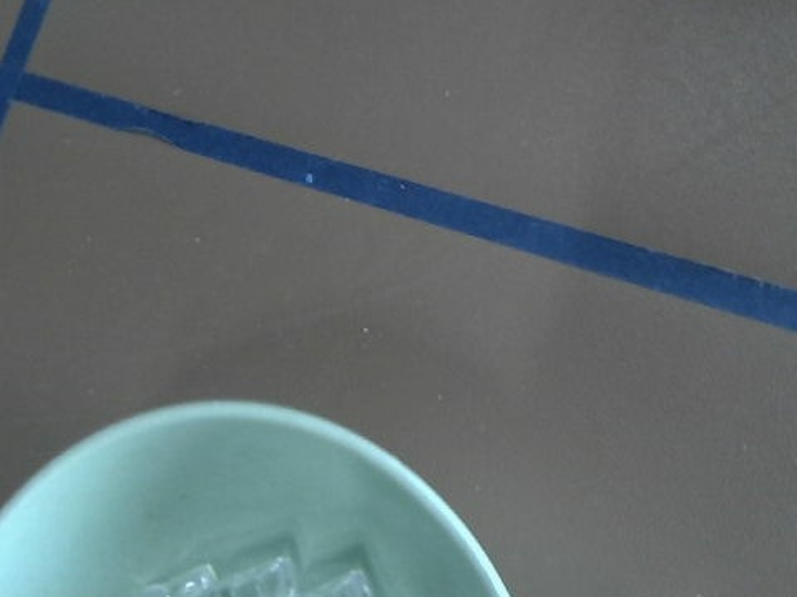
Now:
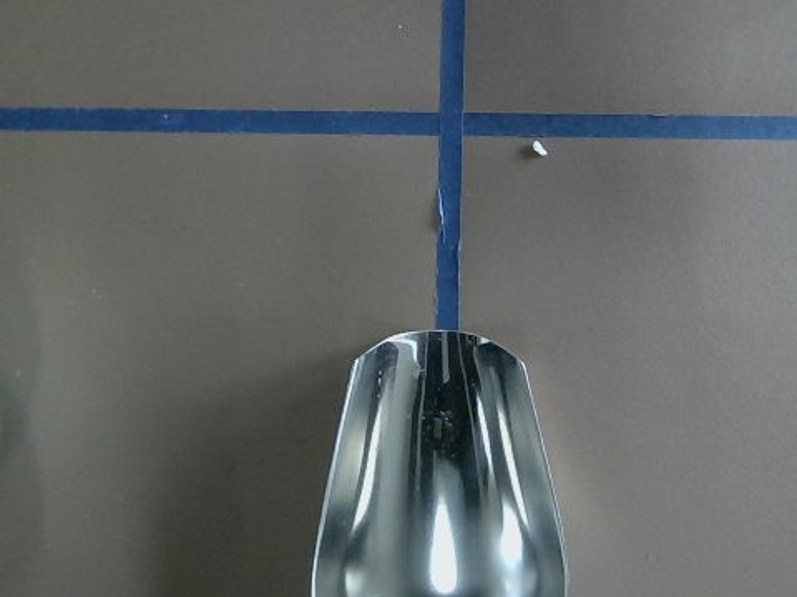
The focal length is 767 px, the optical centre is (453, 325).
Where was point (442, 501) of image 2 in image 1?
out of view
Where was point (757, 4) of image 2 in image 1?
out of view
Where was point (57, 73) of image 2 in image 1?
[744, 217]
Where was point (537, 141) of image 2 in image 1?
out of view
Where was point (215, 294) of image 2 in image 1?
out of view
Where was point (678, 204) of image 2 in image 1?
out of view
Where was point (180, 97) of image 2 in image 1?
out of view
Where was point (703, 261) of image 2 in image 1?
out of view
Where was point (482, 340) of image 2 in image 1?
out of view
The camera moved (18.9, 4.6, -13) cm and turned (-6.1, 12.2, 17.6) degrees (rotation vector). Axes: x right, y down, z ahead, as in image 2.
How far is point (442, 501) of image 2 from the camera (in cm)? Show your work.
Match in image 1: out of view, so can't triangulate
Estimated depth: about 30.9 cm
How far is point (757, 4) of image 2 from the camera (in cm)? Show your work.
Match in image 1: out of view, so can't triangulate
Estimated depth: about 33.2 cm
